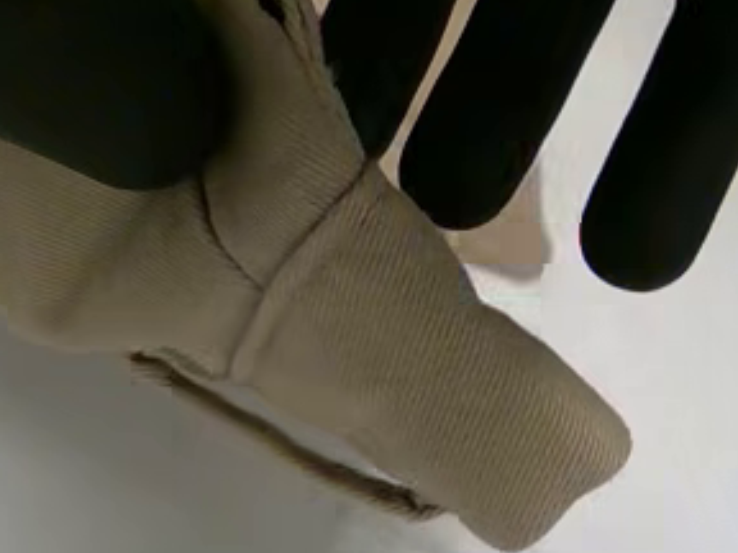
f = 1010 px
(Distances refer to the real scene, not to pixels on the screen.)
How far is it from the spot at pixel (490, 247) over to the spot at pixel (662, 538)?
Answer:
10.3 centimetres
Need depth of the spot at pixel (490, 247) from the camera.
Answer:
33.2 centimetres
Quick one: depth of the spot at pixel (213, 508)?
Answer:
22.3 centimetres
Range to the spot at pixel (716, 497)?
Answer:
32.2 centimetres
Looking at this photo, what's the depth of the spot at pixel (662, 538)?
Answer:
29.5 centimetres
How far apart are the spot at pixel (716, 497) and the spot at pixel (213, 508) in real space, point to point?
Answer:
17.5 centimetres
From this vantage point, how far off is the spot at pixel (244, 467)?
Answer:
23.2 centimetres
